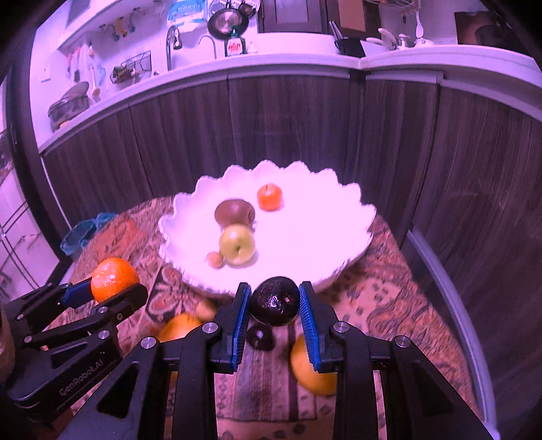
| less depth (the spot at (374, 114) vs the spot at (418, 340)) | the spot at (418, 340) |
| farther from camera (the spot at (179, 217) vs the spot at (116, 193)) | the spot at (116, 193) |
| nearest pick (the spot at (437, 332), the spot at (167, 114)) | the spot at (437, 332) |
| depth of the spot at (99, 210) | 82.8 cm |
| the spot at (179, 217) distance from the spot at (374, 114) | 58.3 cm |
